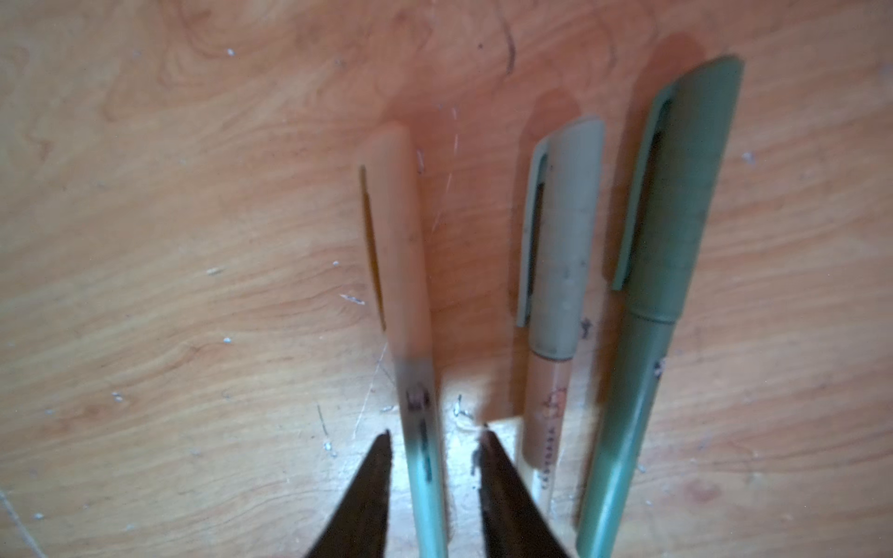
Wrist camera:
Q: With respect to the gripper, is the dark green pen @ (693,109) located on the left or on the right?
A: The dark green pen @ (693,109)? right.
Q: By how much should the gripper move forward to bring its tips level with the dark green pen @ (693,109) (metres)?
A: Looks like 0.018 metres.
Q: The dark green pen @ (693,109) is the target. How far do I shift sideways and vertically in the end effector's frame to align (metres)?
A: Move the gripper 0.059 metres to the right and 0.087 metres up.
